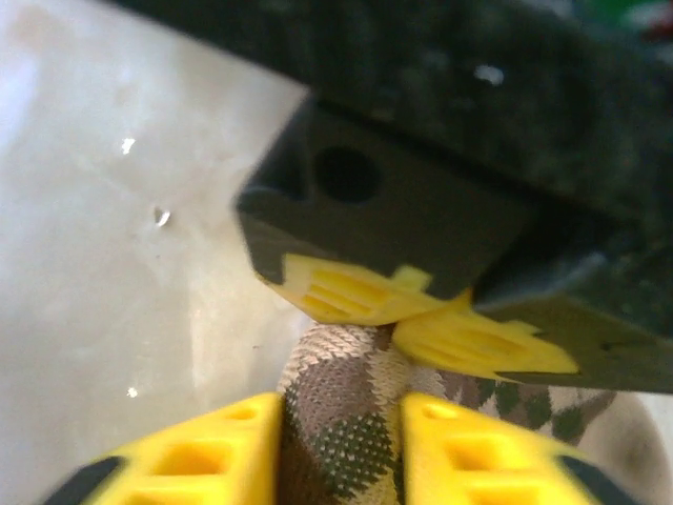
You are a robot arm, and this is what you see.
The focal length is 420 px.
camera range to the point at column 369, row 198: 3.8 centimeters.
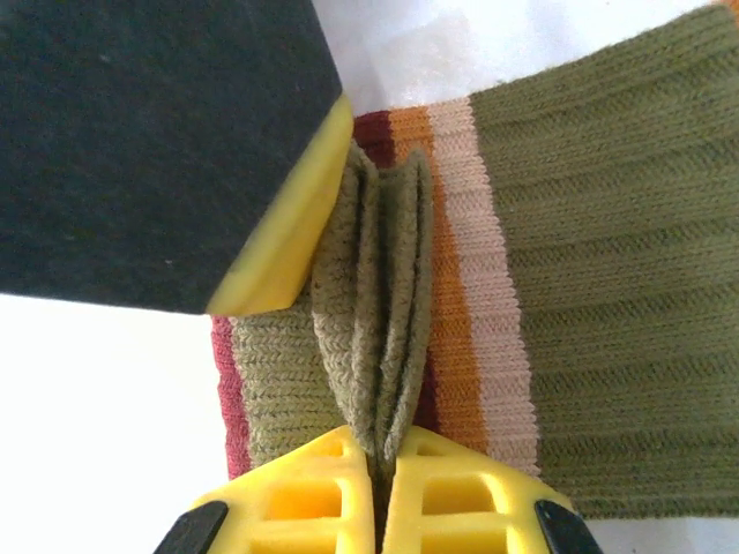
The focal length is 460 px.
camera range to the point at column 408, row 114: 10.8 centimeters.
